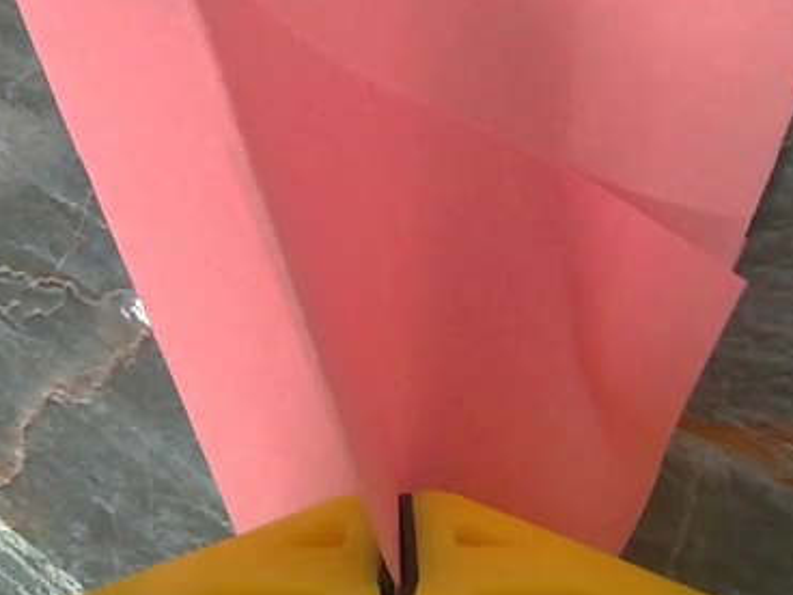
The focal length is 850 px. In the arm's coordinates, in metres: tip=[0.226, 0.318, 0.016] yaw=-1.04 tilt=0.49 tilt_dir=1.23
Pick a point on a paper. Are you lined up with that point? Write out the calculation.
Paper: at (429, 9)
Where the gripper would land: (411, 523)
Offset right in the picture: about 0.003 m
Offset up in the picture: about 0.056 m
Picture right, in the arm's axes = (cos(yaw), sin(yaw)) = (cos(-1.04), sin(-1.04)) = (0.506, -0.862)
Picture up, in the arm's axes = (-sin(yaw), cos(yaw)) = (0.862, 0.506)
Move = offset right * picture right + offset up * picture up = 0.003 * (0.506, -0.862) + 0.056 * (0.862, 0.506) = (0.050, 0.026) m
Target = tip + move = (0.226, 0.318) + (0.050, 0.026) = (0.276, 0.344) m
Distance to move = sqrt(0.050^2 + 0.026^2) = 0.056 m
Lined up (within 0.02 m)? 0.056 >= 0.02, so no
